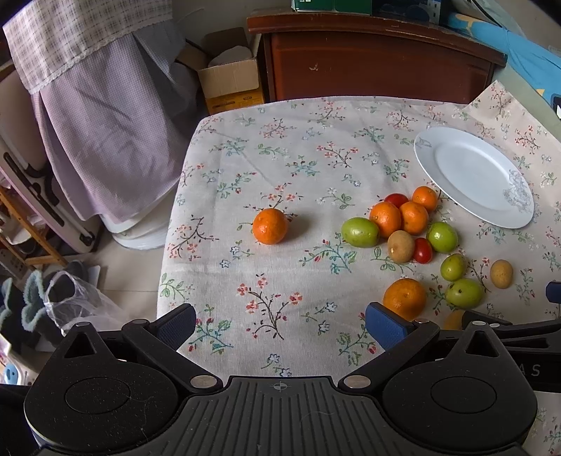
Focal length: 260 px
Q: From the camera's point of view, is the orange at (x=404, y=298) more than 100 millimeters away? (Y/N)
A: Y.
Q: In this picture, how far from the camera is the cardboard box at (x=229, y=75)?
A: 456 millimeters.
Q: Please report the distance between the lens and the point at (x=343, y=72).
A: 360 millimeters.
Q: For this image, determine the depth of the plastic bag at (x=70, y=301).
A: 392 millimeters.
